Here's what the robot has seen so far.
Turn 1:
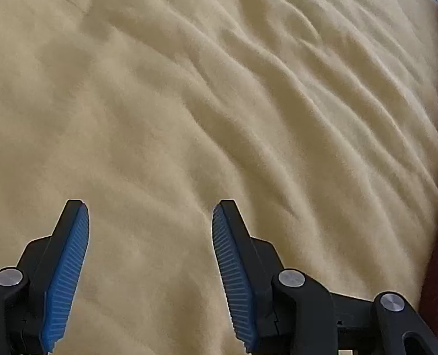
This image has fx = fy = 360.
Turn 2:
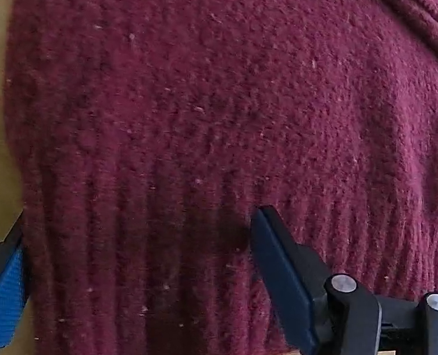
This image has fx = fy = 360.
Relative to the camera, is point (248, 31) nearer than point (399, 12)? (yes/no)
Yes.
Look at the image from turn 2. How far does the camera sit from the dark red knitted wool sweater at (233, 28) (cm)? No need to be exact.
13
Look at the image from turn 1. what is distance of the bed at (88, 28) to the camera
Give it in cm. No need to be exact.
18
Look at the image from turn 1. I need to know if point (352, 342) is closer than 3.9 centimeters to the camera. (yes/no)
No.
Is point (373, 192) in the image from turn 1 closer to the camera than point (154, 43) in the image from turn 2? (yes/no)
No.
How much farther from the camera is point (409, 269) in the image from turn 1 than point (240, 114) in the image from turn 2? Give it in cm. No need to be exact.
8
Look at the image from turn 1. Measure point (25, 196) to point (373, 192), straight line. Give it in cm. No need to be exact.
20
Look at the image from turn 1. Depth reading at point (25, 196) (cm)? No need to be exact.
14
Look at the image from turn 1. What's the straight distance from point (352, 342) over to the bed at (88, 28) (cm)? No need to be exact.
19
